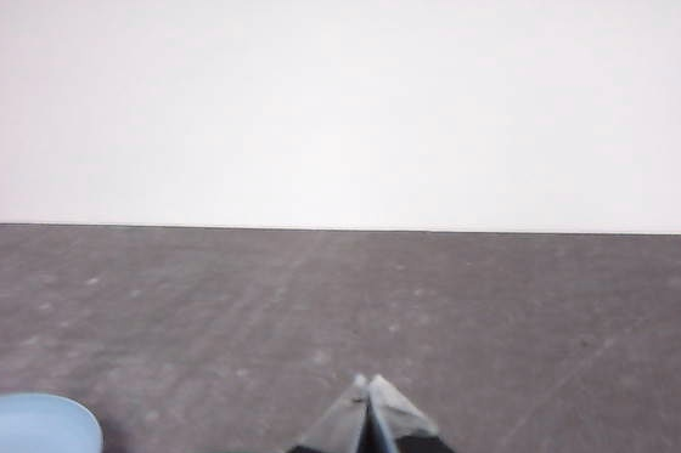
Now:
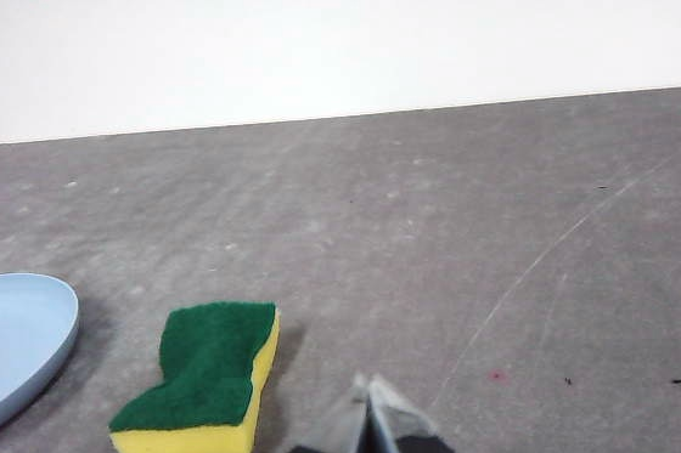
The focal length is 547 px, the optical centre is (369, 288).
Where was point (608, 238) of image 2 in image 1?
[587, 403]
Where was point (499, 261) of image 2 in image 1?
[488, 418]
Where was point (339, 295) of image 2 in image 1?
hidden
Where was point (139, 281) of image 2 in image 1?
[155, 404]
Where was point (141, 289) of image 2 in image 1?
[157, 415]
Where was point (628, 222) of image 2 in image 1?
[605, 387]
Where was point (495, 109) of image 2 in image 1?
[491, 239]
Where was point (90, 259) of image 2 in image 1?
[109, 373]
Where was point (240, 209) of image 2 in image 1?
[251, 329]
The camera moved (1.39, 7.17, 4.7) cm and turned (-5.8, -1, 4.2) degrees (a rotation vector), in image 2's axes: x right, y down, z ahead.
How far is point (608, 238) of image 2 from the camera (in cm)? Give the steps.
In image 1: (587, 403)
Lens distortion: small
Corrected for the turn = (587, 403) rotated by (5.8, 1, -4.2) degrees = (601, 330)
Shift in y = 330 - 238 = 92 px
Pixels from centre = 330 - 288 = 42 px
Depth = (focal length * move down - pixels from centre * move ahead) / shift = (547 * 7.17 - 42 * 4.7) / 92 = (3921.99 - 197.4) / 92 = 3724.59 / 92 = 40.5 cm
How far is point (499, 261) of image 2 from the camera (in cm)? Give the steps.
In image 1: (488, 418)
Lens distortion: small
Corrected for the turn = (488, 418) rotated by (5.8, 1, -4.2) degrees = (503, 352)
Shift in y = 352 - 261 = 91 px
Pixels from centre = 352 - 288 = 64 px
Depth = (focal length * move down - pixels from centre * move ahead) / shift = (547 * 7.17 - 64 * 4.7) / 91 = (3921.99 - 300.8) / 91 = 3621.19 / 91 = 39.8 cm
